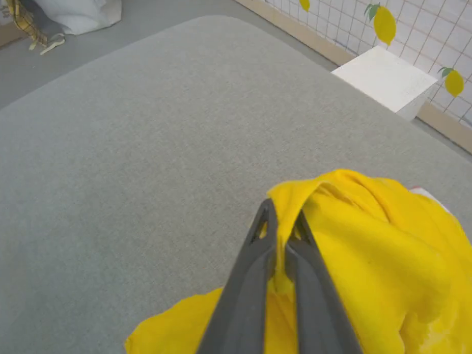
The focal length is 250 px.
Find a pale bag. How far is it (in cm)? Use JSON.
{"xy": [77, 12], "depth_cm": 103.0}
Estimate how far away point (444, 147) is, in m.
0.302
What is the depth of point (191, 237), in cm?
23.7
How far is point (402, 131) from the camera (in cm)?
31.3
